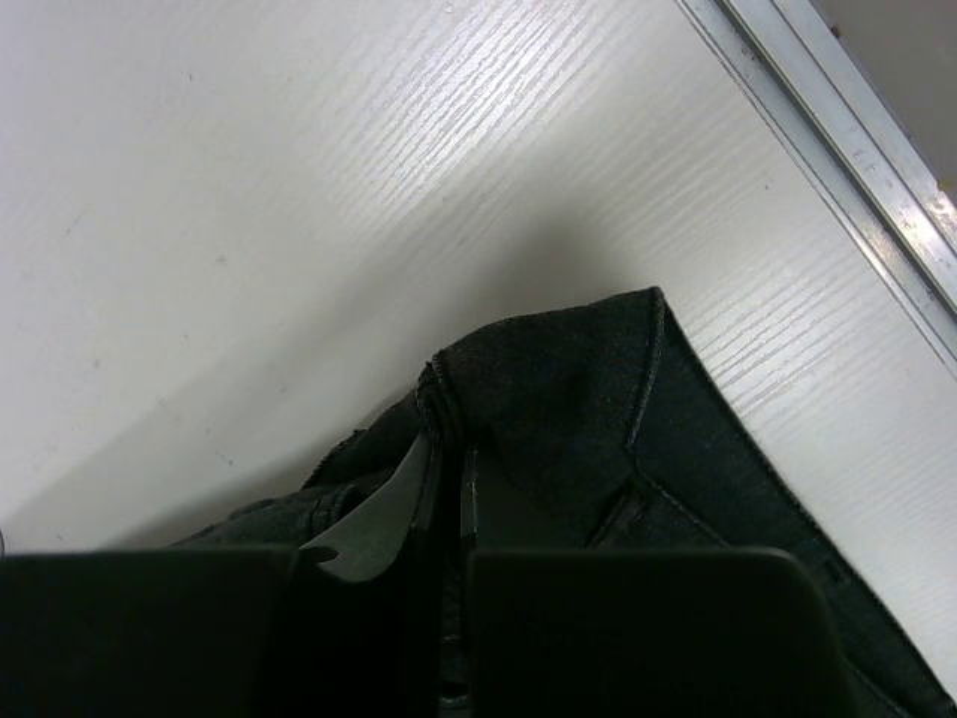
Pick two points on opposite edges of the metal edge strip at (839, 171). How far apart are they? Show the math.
Physical size ≈ 2.1 cm
Endpoints: (816, 189), (875, 145)
Size in pixels = √((875 - 816)² + (189 - 145)²) = 74 px
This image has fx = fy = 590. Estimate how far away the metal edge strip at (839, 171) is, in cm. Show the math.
Distance from the camera = focal length × physical size / size in pixels = 590 × 2.1 / 74 = 16.7 cm
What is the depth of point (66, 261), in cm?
21.0
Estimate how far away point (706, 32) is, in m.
0.171
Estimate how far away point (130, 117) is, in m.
0.191
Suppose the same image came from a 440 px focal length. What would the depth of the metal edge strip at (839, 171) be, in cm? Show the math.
Distance from the camera = focal length × physical size / size in pixels = 440 × 2.1 / 74 = 12.5 cm
